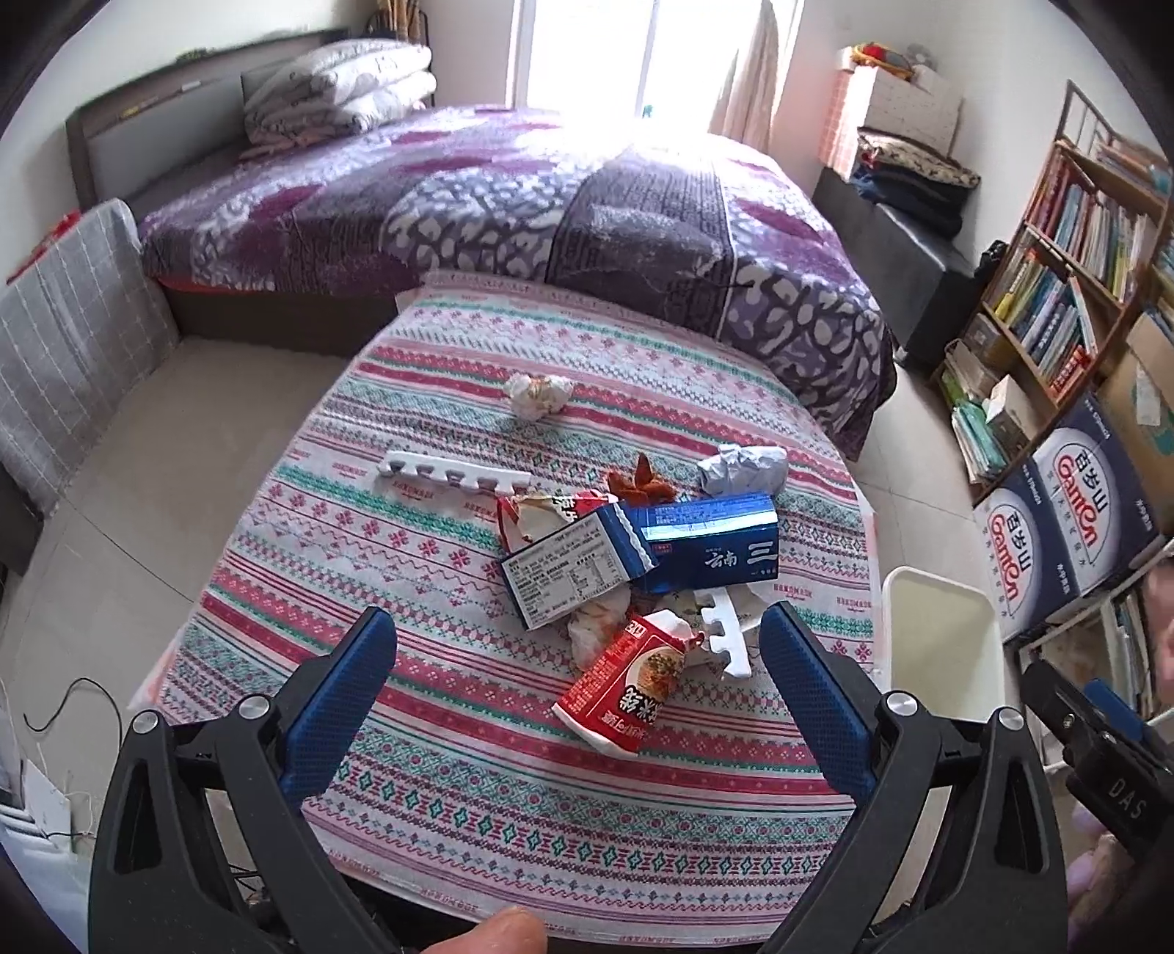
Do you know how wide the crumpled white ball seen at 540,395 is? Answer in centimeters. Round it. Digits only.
6
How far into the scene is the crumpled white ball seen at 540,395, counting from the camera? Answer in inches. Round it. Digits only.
17
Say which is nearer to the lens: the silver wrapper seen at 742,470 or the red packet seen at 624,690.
red packet
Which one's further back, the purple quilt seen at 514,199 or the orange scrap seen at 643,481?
purple quilt
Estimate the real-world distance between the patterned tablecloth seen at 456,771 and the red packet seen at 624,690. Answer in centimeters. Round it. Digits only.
13
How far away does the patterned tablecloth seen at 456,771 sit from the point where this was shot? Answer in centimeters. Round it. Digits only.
26
